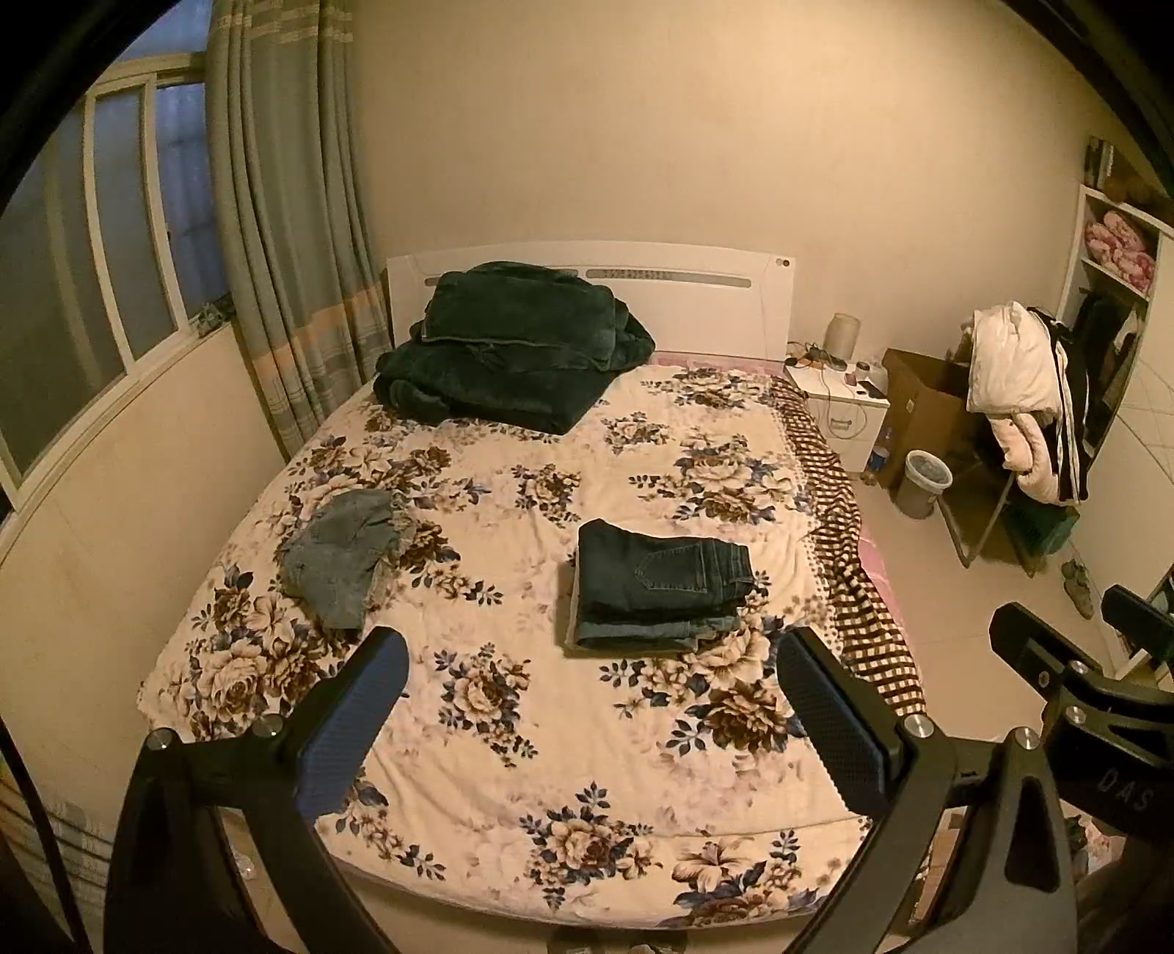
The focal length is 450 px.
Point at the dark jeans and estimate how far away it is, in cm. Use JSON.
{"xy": [646, 591], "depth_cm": 76.6}
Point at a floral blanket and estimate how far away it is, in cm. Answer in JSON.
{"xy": [544, 780], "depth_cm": 63.2}
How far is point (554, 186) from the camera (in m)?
1.554
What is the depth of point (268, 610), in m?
0.839
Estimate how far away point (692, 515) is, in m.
1.095
